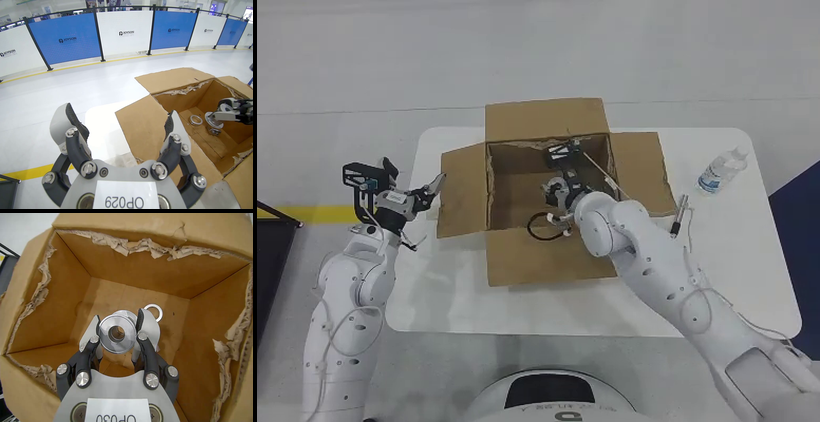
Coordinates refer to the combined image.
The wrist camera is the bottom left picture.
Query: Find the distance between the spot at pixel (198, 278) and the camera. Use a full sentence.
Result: Looking through the camera, the spot at pixel (198, 278) is about 161 mm away.
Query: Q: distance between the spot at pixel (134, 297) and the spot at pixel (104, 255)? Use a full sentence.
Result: Measured point to point, the spot at pixel (134, 297) and the spot at pixel (104, 255) are 132 mm apart.
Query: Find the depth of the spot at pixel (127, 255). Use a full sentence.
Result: Seen from the camera, the spot at pixel (127, 255) lies at a depth of 147 mm.
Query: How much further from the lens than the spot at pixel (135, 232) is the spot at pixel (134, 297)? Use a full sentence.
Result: The spot at pixel (134, 297) is more remote from the camera than the spot at pixel (135, 232) by 149 mm.
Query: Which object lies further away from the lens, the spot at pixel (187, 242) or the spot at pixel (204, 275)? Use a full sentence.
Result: Depth comparison of the spot at pixel (187, 242) and the spot at pixel (204, 275): the farther is the spot at pixel (204, 275).
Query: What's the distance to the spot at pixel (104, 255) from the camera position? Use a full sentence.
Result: Seen from the camera, the spot at pixel (104, 255) lies at a depth of 175 mm.
